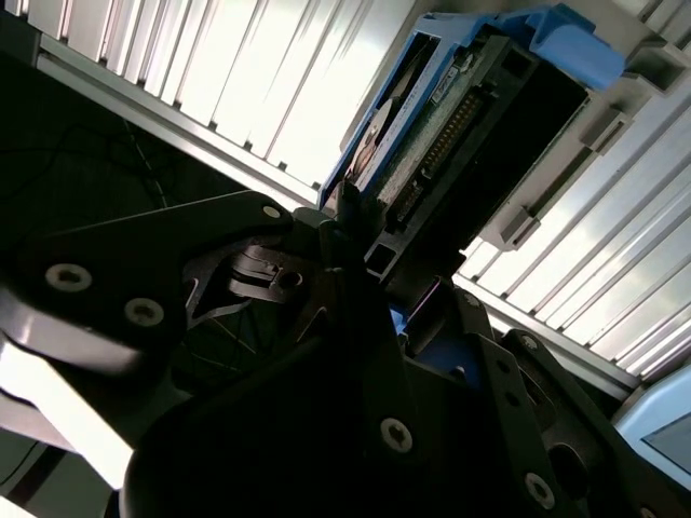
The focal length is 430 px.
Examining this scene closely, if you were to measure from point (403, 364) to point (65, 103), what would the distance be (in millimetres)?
1595

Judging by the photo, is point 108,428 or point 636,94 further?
point 636,94

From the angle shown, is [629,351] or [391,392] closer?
[391,392]

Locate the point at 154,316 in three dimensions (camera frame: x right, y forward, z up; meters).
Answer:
(-0.032, 0.071, -0.010)

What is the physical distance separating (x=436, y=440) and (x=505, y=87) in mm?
89

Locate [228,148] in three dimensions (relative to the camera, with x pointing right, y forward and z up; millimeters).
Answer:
(-119, 439, 112)

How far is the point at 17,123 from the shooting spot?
1358 mm

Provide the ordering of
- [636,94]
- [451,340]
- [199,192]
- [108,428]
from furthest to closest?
[199,192] → [636,94] → [451,340] → [108,428]

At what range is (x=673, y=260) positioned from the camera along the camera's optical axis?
432mm

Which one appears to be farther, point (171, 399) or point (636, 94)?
point (636, 94)

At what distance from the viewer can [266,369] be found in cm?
7.8

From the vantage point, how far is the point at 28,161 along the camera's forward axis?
1.413 m

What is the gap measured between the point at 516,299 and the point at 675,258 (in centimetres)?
15.8

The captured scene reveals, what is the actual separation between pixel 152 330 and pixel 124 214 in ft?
5.229

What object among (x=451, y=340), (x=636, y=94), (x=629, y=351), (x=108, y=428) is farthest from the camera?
(x=629, y=351)

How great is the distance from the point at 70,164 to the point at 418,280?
5.283 ft

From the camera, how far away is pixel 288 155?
0.436 meters

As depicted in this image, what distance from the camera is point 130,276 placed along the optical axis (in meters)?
0.075

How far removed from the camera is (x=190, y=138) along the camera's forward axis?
17.38 inches

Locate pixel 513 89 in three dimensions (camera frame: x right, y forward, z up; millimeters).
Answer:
(45, 112, 44)

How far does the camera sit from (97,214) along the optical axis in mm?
1485

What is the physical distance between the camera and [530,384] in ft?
0.349

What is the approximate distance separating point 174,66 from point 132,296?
40.7 centimetres
